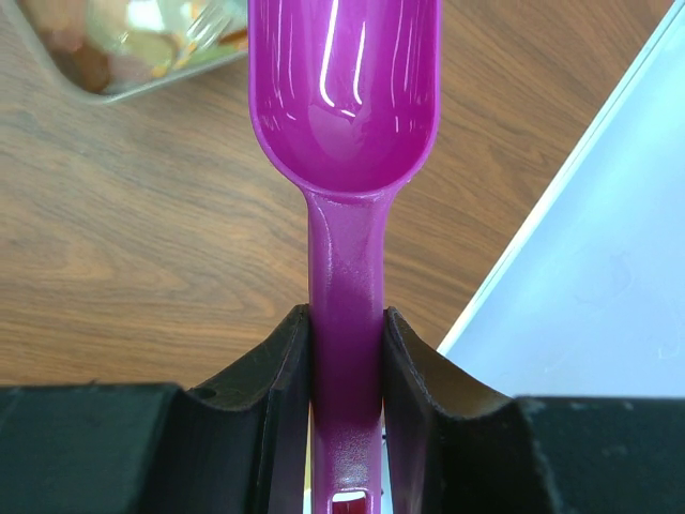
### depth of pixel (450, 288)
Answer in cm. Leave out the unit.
43.4

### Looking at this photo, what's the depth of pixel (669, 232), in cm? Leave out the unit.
37.1

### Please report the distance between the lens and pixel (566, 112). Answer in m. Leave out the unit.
0.385

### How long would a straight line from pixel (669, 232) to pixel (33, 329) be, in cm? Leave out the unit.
52.6

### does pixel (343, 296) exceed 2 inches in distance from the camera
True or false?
true

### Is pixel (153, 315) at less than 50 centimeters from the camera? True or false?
true

